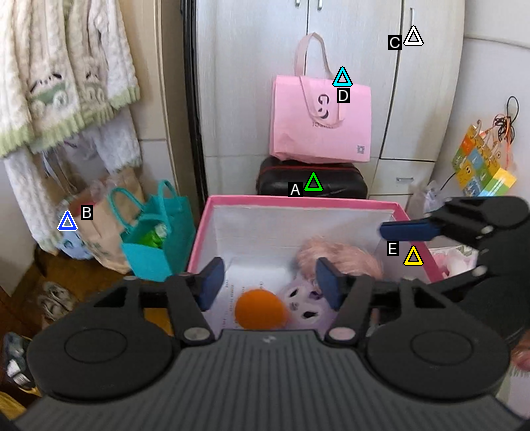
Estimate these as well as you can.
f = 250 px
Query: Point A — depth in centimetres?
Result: 75.4 cm.
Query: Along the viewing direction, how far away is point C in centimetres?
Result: 63.6 cm.
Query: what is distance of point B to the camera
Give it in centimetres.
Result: 72.7 cm.
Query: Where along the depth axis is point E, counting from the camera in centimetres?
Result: 20.9 cm.
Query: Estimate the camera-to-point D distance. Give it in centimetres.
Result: 74.9 cm.
